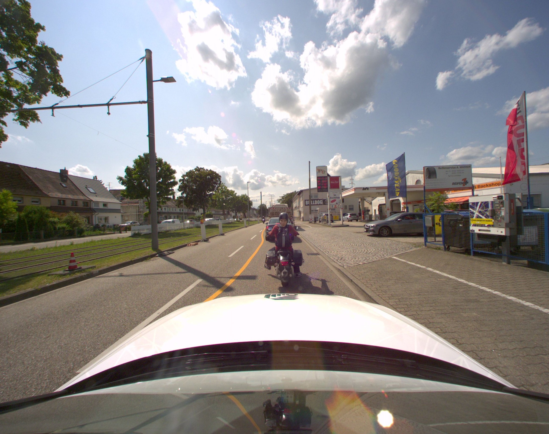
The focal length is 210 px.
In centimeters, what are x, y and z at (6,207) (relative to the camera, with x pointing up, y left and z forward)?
(85, 2755, 2081)

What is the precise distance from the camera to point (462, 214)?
6.59m

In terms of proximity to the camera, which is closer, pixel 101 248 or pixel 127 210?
pixel 101 248

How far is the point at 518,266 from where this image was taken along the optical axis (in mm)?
4839

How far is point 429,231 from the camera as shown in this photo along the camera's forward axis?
8042 mm

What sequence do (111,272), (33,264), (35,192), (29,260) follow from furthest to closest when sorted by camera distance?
(35,192) > (29,260) > (33,264) > (111,272)

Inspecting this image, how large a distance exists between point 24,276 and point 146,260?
3.12 metres

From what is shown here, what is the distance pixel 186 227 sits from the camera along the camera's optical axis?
32669 millimetres

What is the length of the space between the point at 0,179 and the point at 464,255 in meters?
46.3

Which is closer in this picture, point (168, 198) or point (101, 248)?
point (101, 248)

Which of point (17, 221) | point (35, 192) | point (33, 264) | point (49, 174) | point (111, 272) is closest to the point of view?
point (111, 272)

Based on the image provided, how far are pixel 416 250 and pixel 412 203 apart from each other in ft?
107

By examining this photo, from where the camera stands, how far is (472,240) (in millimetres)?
6810

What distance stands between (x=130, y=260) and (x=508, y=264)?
1157 centimetres

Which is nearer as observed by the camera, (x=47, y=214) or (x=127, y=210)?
(x=47, y=214)

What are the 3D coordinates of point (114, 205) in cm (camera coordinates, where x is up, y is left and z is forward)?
(208, 3310, 4157)

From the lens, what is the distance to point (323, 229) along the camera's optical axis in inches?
786

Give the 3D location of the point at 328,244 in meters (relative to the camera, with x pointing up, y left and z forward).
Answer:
(-1.42, -2.54, 10.43)

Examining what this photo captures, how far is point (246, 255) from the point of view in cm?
825

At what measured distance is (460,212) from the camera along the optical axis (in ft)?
22.7

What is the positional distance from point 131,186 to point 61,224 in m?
10.5

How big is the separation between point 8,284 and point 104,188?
159 ft

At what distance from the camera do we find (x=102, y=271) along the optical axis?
254 inches
